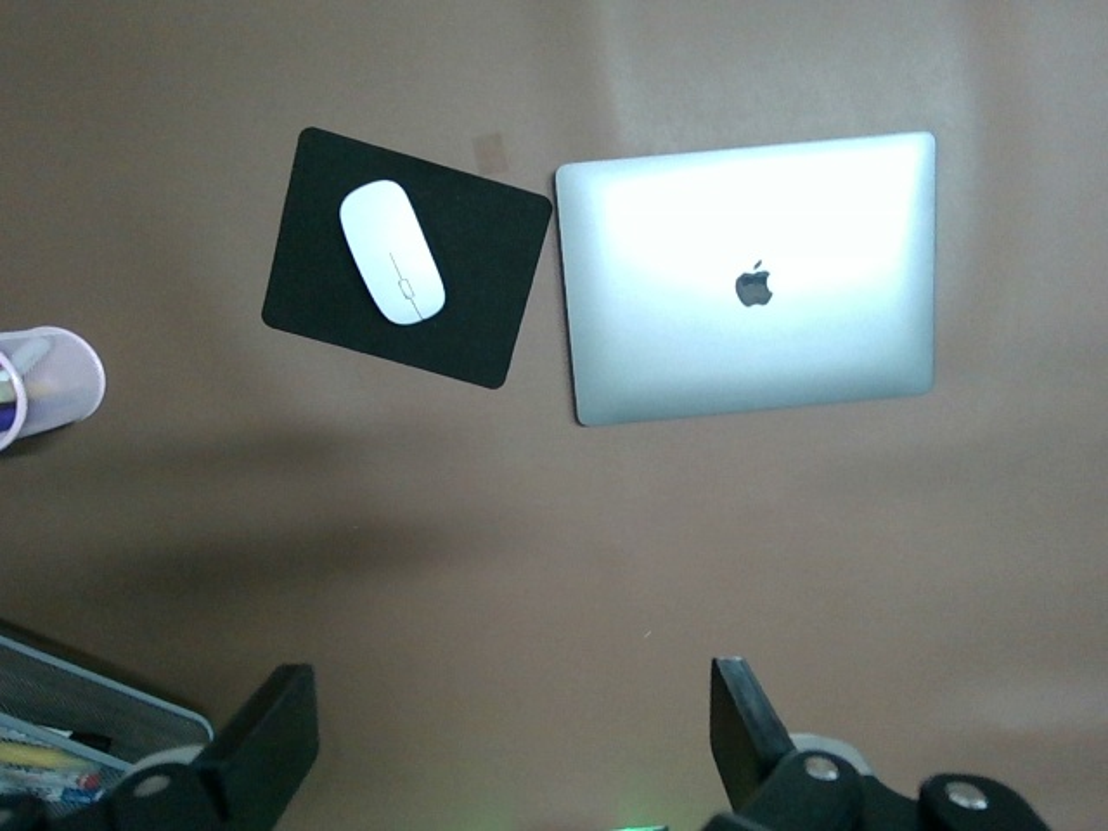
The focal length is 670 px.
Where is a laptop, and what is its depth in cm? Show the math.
Pixel: (752, 277)
Endpoints: (567, 295), (934, 263)
Apparent size = sqrt((934 - 567)**2 + (295 - 263)**2) = 368 px
True size ~ 30.2 cm
Distance from the camera = focal length * true size / apparent size = 670 * 30.2 / 368 = 55.0 cm
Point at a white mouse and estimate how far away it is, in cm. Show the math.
Pixel: (386, 241)
Endpoints: (363, 185), (419, 321)
Apparent size = sqrt((419 - 363)**2 + (321 - 185)**2) = 147 px
True size ~ 11.2 cm
Distance from the camera = focal length * true size / apparent size = 670 * 11.2 / 147 = 51.0 cm
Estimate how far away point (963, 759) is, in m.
0.639
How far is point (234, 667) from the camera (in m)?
0.608
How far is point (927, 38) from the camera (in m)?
0.515
